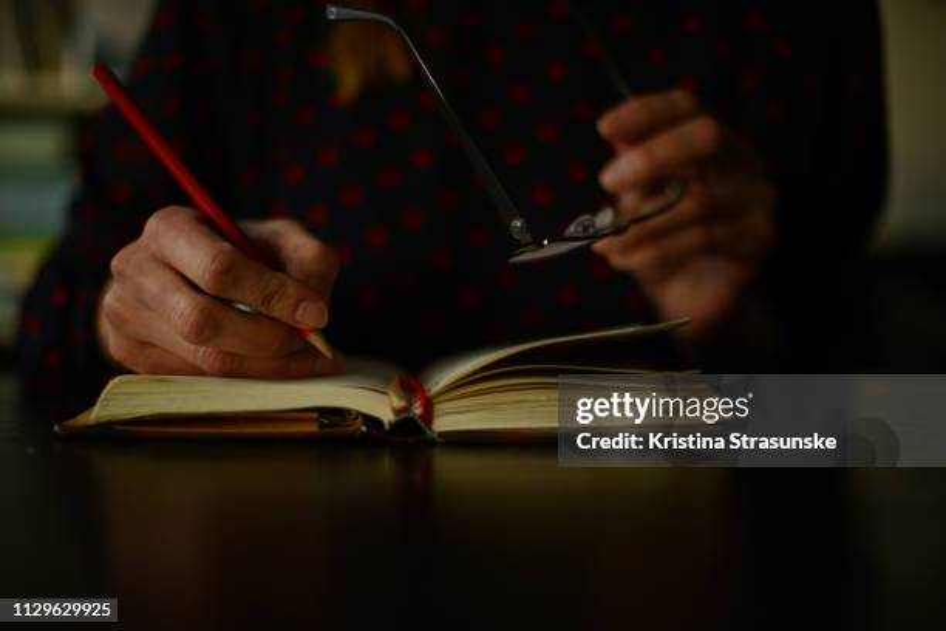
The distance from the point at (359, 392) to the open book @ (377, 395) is 0.7 centimetres.
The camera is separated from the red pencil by 57.0 centimetres.
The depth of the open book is 55.6 centimetres.
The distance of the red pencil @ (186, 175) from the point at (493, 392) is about 15.3 centimetres.
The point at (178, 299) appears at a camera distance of 57.4 centimetres.
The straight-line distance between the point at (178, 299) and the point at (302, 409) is 7.0 centimetres.
